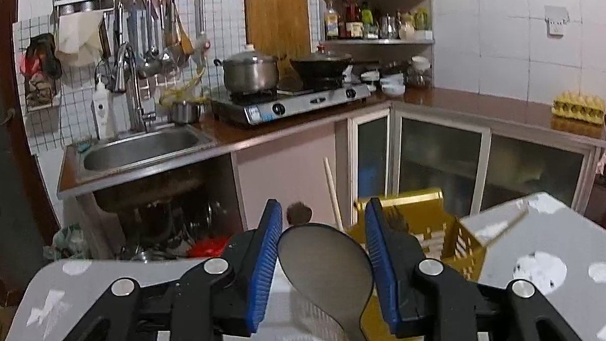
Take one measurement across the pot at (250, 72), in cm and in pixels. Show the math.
True size ≈ 24.6 cm
Edges: (224, 83), (276, 59)
Size in pixels = sqrt((276 - 224)^2 + (83 - 59)^2) = 57 px
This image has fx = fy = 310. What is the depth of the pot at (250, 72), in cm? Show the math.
Depth = focal length * true size / size in pixels = 310 * 24.6 / 57 = 133.8 cm
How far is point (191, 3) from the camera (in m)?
1.363
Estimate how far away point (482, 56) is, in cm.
171.8
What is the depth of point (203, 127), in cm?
123.5
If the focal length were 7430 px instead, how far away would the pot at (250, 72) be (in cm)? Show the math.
Depth = focal length * true size / size in pixels = 7430 * 24.6 / 57 = 3206.6 cm
